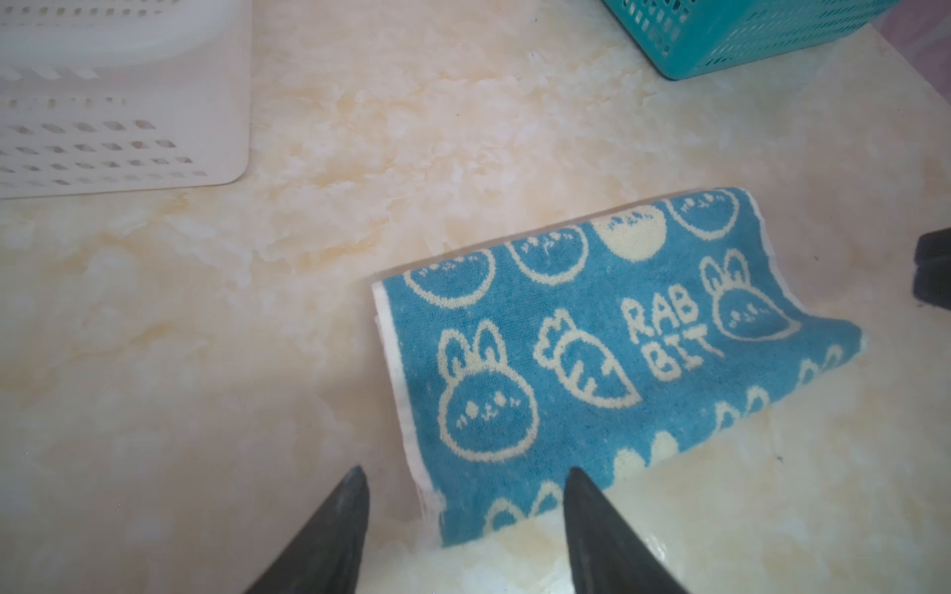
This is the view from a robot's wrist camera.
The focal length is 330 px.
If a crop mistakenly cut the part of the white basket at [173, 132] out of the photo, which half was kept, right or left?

Right.

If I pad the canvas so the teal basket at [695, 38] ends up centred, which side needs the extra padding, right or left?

Right.

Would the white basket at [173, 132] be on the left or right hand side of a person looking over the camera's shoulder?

Left.

